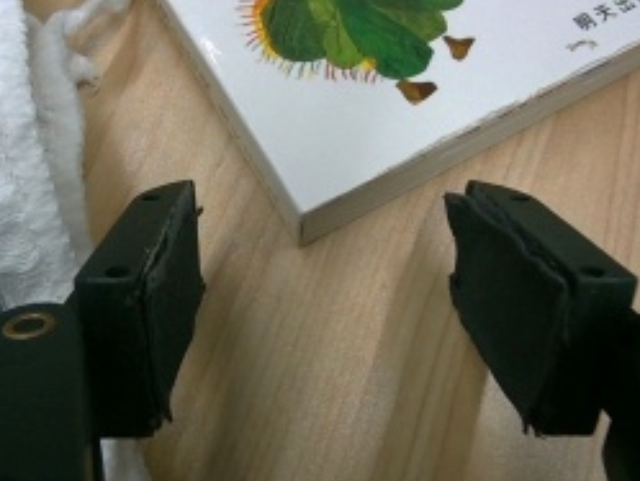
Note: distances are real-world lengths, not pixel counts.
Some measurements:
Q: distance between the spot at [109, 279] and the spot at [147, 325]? About 0.7 cm, straight-line.
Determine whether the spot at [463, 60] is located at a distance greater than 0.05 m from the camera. yes
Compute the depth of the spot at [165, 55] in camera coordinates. Approximately 12.5 cm.
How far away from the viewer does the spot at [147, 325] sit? Roughly 6.8 cm.
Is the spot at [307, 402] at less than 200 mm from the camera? yes
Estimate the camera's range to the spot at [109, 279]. 6.6 cm or so.
